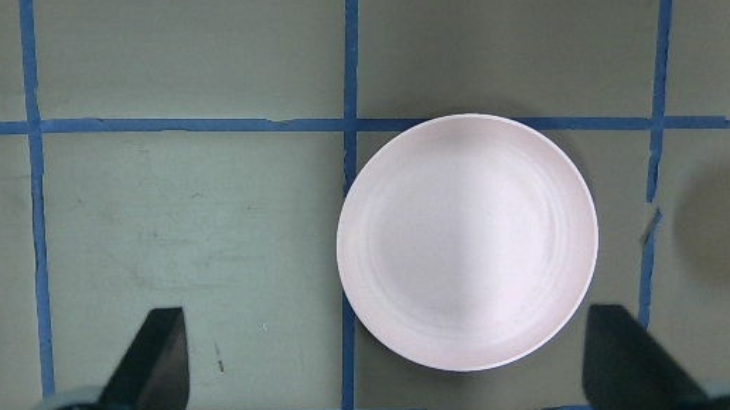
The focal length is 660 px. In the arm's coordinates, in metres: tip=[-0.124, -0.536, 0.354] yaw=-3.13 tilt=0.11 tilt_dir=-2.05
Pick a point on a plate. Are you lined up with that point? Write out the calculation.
Plate: pixel (468, 228)
Spot straight below the gripper: (338, 164)
Error right in the image ≈ 0.101 m
Error up in the image ≈ -0.053 m
Image right, in the arm's axes = (cos(yaw), sin(yaw)) = (cos(-3.13), sin(-3.13)) = (-1.000, -0.012)
Image up, in the arm's axes = (-sin(yaw), cos(yaw)) = (0.012, -1.000)
Move = error right · image right + error up · image up = 0.101 · (-1.000, -0.012) + (-0.053) · (0.012, -1.000) = (-0.102, 0.052) m
New position = tip + move = (-0.124, -0.536) + (-0.102, 0.052) = (-0.226, -0.484) m
Length of the move = √((-0.102)² + 0.052²) = 0.114 m
Lined up (within 0.02 m)? 0.114 ≥ 0.02, so no
